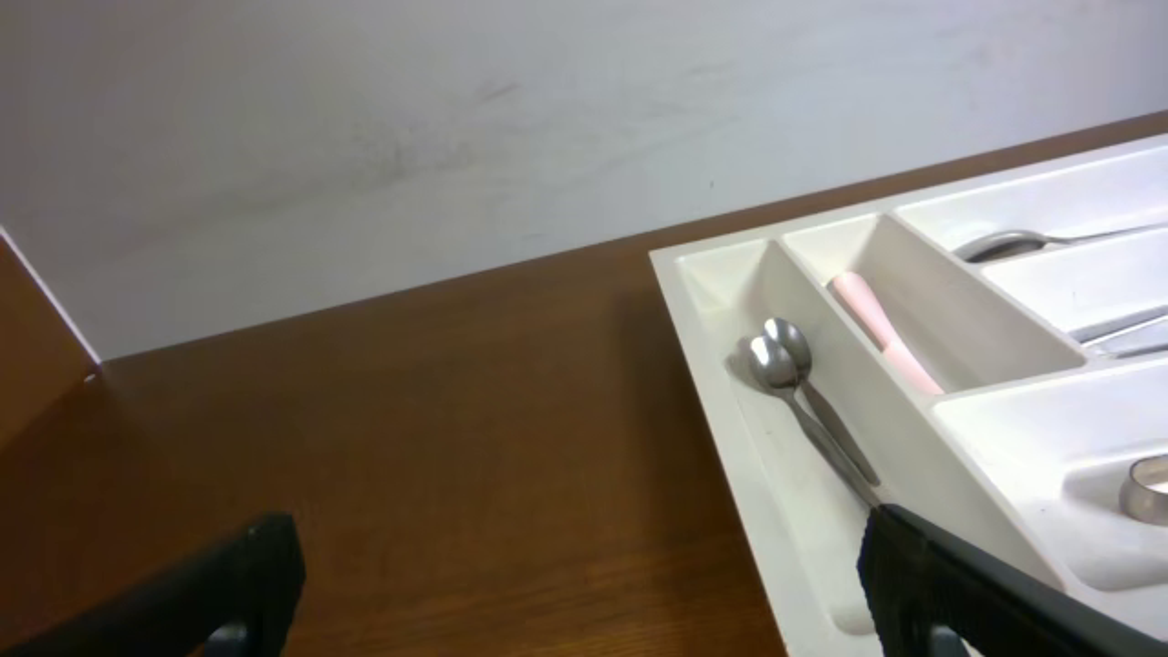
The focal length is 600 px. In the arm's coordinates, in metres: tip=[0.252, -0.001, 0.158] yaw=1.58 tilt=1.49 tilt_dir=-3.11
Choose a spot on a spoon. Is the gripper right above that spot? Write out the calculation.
Spoon: pixel (780, 331)
Going straight down, the gripper lands: below the picture
Error right in the picture ≈ 0.094 m
Error up in the picture ≈ 0.257 m
Picture right, in the arm's axes = (cos(yaw), sin(yaw)) = (cos(1.58), sin(1.58)) = (-0.009, 1.000)
Picture up, in the arm's axes = (-sin(yaw), cos(yaw)) = (-1.000, -0.009)
Move = error right × picture right + error up × picture up = 0.094 × (-0.009, 1.000) + 0.257 × (-1.000, -0.009) = (-0.258, 0.092) m
Goal = tip + move = (0.252, -0.001) + (-0.258, 0.092) = (-0.006, 0.091) m
Length of the move = √((-0.258)² + 0.092²) = 0.274 m
Lined up (within 0.02 m)? 0.274 ≥ 0.02, so no
